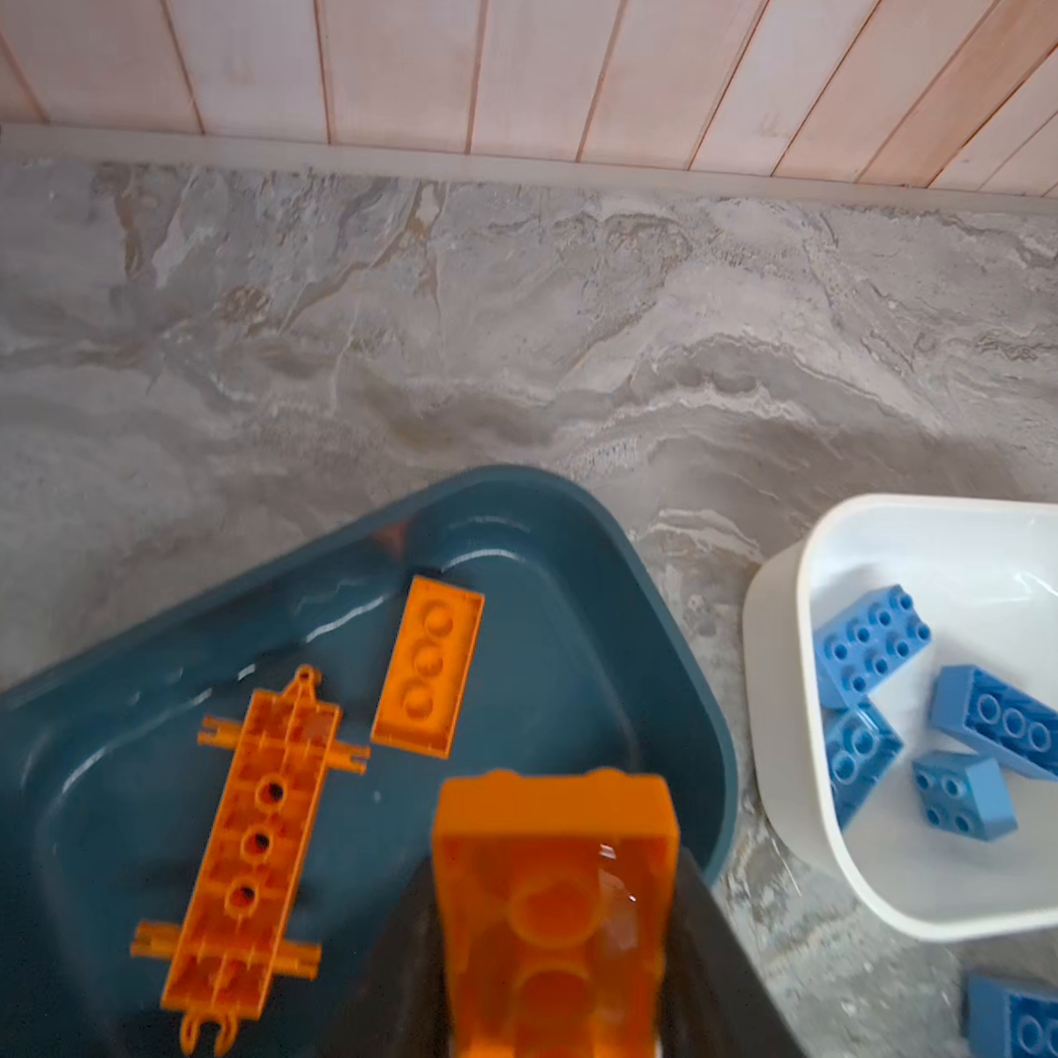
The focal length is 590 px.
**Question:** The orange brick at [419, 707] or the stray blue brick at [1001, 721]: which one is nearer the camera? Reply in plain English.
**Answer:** The nearer one is the orange brick.

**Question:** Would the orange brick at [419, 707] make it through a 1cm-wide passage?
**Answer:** No

